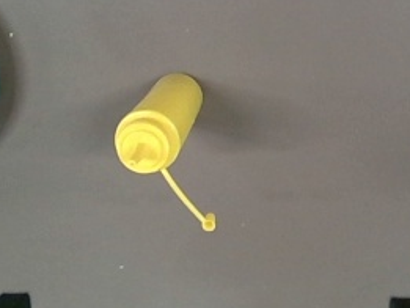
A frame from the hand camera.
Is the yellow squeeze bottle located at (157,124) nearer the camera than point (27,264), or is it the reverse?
The yellow squeeze bottle located at (157,124) is the nearer one.
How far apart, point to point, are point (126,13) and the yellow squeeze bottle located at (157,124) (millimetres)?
They're about 165 mm apart.
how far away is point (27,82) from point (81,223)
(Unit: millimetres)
They're about 153 mm apart.
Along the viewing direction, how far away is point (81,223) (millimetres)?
Looks like 638 mm.
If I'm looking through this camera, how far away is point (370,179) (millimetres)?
About 582 mm from the camera.
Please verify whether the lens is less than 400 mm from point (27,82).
No.
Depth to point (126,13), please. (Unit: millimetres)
I'd estimate 556 mm.
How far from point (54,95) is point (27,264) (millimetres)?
Best guess: 188 mm.
